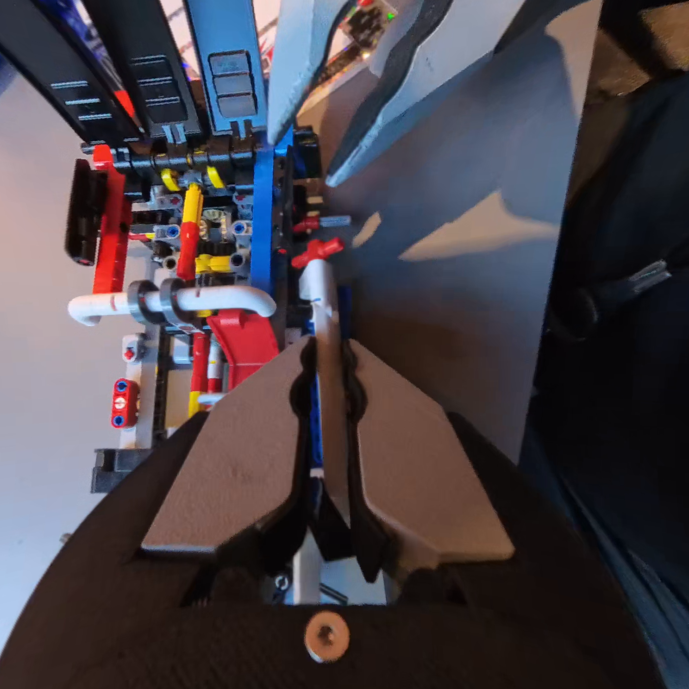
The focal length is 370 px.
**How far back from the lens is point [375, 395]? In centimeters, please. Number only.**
10.1

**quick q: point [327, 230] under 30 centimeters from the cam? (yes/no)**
Yes.

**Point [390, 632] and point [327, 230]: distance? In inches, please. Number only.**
7.4

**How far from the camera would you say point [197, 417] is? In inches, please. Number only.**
3.6

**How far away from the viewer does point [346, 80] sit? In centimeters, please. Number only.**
23.0

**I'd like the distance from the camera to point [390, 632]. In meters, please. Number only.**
0.047

